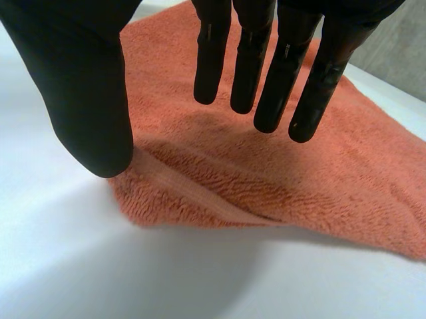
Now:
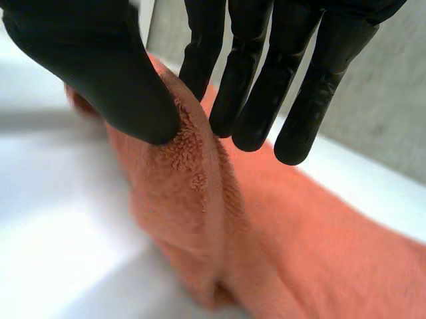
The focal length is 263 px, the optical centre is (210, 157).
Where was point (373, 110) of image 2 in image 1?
out of view
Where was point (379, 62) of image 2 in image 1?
out of view
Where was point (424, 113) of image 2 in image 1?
out of view
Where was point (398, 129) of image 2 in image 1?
out of view
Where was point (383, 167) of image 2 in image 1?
out of view
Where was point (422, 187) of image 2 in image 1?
out of view
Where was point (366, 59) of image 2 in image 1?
out of view
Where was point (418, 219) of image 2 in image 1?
out of view
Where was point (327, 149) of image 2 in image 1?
[413, 105]
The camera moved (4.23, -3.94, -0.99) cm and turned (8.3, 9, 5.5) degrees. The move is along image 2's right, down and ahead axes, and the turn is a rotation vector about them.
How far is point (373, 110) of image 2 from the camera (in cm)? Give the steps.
Match in image 1: out of view, so can't triangulate
Estimated depth ≈ 60.2 cm
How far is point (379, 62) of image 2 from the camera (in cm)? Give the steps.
Match in image 1: out of view, so can't triangulate
Estimated depth ≈ 57.5 cm
